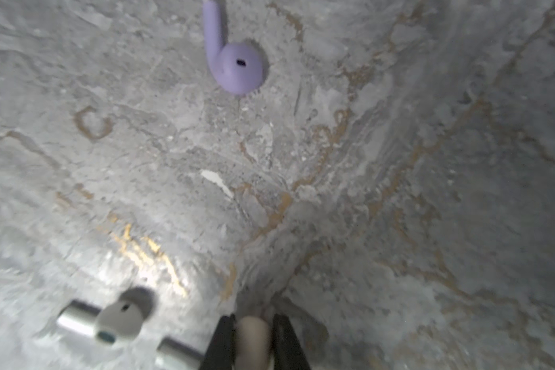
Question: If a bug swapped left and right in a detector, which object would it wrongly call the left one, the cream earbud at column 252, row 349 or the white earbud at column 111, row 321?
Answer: The cream earbud

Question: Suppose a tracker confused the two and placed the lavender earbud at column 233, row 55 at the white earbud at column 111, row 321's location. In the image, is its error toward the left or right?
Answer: Left

